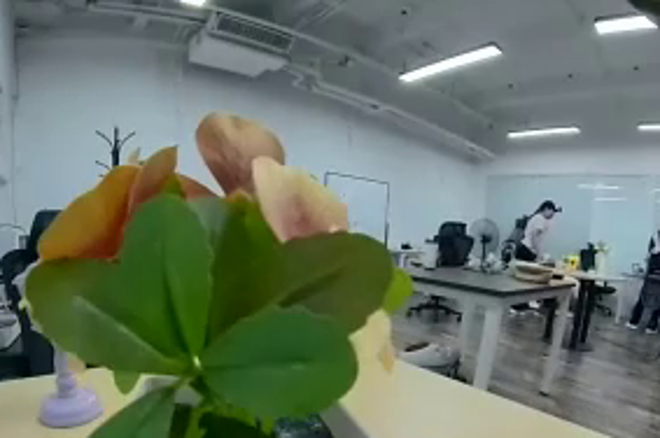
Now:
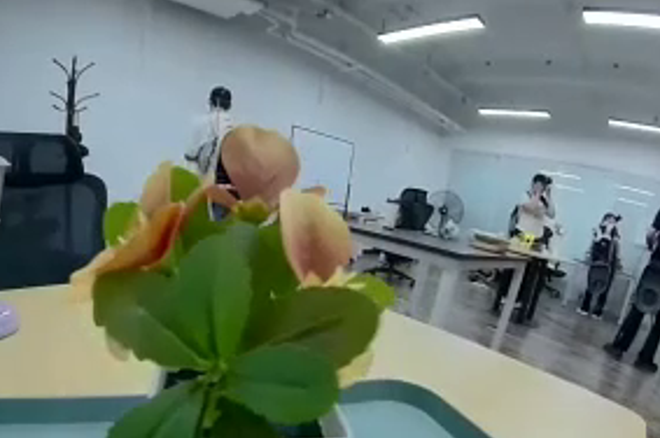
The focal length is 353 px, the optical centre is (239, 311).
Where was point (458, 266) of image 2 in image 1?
[502, 302]
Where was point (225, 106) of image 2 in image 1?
hidden
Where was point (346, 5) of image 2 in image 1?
[365, 50]
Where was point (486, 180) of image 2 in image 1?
[524, 204]
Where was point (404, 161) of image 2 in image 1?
[440, 196]
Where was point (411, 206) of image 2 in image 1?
[451, 241]
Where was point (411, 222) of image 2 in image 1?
[453, 258]
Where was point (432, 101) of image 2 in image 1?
[461, 131]
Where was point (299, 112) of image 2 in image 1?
[331, 159]
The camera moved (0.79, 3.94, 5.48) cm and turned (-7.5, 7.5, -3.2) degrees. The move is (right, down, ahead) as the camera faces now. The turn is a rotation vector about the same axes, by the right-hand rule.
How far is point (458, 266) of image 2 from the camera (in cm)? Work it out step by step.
In image 1: (502, 302)
Lens distortion: too large to triangulate
Depth by eye ≈ 132.8 cm
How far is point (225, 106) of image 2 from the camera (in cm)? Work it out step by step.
In image 1: hidden, so can't triangulate
Depth by eye ≈ 271.8 cm
